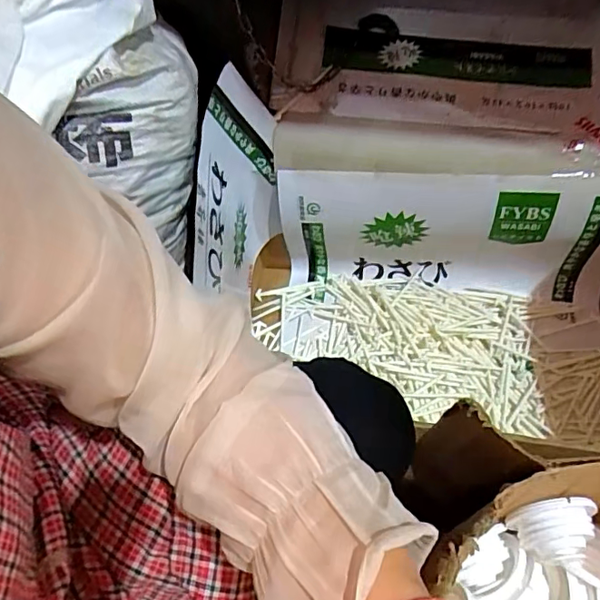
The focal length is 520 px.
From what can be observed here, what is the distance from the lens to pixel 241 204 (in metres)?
0.831

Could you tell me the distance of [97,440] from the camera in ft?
1.288

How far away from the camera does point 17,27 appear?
548 mm

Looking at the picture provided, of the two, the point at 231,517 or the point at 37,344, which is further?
the point at 231,517

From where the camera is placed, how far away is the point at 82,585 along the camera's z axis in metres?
0.374

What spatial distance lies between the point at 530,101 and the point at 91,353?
787mm

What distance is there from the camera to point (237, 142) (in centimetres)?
77.1

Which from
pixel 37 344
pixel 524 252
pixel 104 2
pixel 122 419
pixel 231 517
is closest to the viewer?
pixel 37 344

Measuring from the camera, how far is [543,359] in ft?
2.860

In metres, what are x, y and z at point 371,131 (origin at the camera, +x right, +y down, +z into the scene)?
(0.108, -0.251, 0.785)

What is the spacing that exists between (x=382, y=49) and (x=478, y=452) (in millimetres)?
635

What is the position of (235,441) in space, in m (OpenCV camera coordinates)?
(-0.035, 0.077, 0.283)

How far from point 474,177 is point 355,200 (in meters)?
0.185

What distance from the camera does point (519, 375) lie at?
2.786 feet

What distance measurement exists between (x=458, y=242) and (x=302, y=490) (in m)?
0.710

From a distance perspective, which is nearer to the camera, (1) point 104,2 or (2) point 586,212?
(1) point 104,2

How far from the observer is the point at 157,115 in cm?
59.9

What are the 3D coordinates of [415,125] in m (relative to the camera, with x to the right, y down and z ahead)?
(0.172, -0.258, 0.780)

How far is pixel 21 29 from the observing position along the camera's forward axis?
54.9 centimetres

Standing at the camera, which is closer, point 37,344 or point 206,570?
point 37,344

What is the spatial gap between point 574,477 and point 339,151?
557 millimetres

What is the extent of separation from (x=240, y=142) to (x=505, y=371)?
55.6 cm

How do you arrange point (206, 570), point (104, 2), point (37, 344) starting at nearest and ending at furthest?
1. point (37, 344)
2. point (206, 570)
3. point (104, 2)
